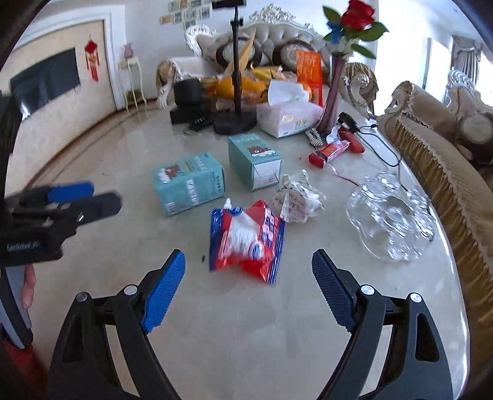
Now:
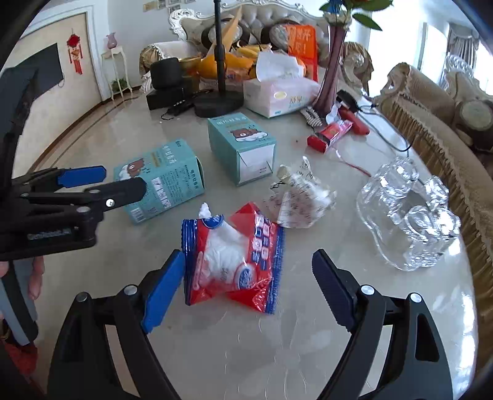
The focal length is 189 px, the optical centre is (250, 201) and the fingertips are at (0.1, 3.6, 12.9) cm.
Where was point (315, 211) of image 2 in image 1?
[308, 208]
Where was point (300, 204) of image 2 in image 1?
[297, 202]
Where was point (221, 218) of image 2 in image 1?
[241, 209]
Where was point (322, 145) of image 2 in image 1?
[320, 161]
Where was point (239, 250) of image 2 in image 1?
[253, 231]
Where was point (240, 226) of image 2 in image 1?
[254, 216]
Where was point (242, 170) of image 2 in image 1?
[255, 178]
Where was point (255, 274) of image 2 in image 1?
[264, 249]
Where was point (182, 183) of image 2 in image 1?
[209, 186]
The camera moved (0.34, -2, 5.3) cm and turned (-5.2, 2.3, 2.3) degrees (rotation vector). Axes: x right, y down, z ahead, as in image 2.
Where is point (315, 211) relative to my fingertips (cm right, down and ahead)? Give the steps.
Same point in image 1: (308, 208)
Lens distortion: small
Corrected for the turn = (308, 208) rotated by (5.2, -2.3, -2.3) degrees = (300, 189)
Shift in y = 189 - 211 = -22 px
Pixels from centre = 189 - 201 = -12 px
Depth = (focal length * move down - pixels from centre * move ahead) / shift = (189 * (-2) - (-12) * 5.3) / (-22) = (-378 - (-63.6)) / (-22) = -314.4 / (-22) = 14.3 cm
Right of the camera ~ 5.1 cm
Down from the camera ~ 0.8 cm
From the fingertips = (right, down, depth) - fingertips = (5.1, 0.8, 14.3) - (0.1, 3.6, 12.9) = (5.0, -2.8, 1.4) cm
Is that point where the fingertips would close? no
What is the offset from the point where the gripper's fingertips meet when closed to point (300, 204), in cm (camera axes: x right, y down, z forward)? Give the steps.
Same point in image 1: (297, 202)
Lens distortion: small
Corrected for the turn = (297, 202) rotated by (5.2, -2.3, -2.3) degrees = (289, 183)
Shift in y = 183 - 204 = -21 px
Pixels from centre = 183 - 201 = -18 px
Depth = (focal length * move down - pixels from centre * move ahead) / shift = (189 * (-2) - (-18) * 5.3) / (-21) = (-378 - (-95.4)) / (-21) = -282.6 / (-21) = 13.5 cm
Right of the camera = (x - centre x) * depth / focal length = (300 - 250) * 13.5 / 189 = 3.6 cm
Down from the camera = (y - centre y) * depth / focal length = (204 - 201) * 13.5 / 189 = 0.2 cm
From the fingertips = (right, down, depth) - fingertips = (3.6, 0.2, 13.5) - (0.1, 3.6, 12.9) = (3.5, -3.4, 0.6) cm
Is that point where the fingertips would close? no
